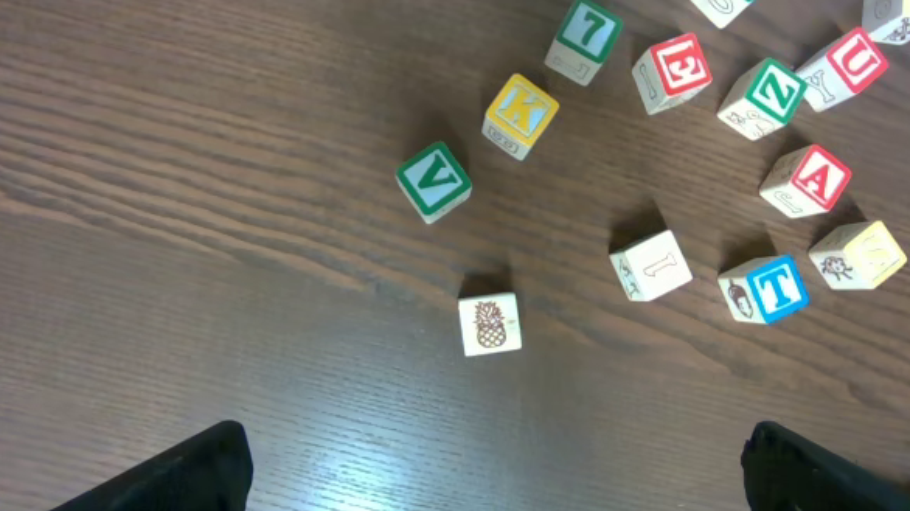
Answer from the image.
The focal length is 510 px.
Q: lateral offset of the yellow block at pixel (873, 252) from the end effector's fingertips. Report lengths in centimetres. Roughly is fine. 22 right
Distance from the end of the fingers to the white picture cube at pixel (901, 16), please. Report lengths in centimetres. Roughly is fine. 37
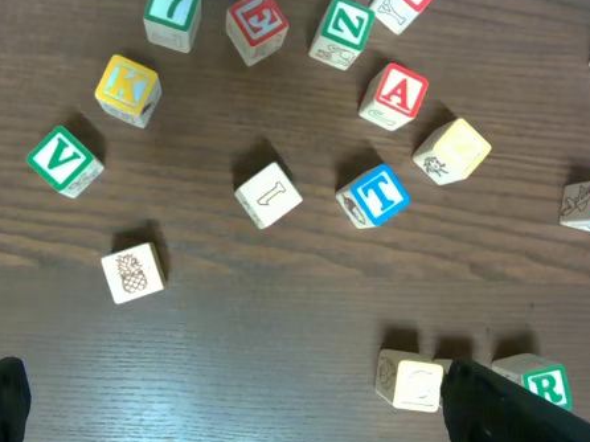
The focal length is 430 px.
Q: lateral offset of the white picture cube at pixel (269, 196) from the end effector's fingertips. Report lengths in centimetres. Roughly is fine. 2 right
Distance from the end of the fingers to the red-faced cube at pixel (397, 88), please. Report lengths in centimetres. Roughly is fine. 25
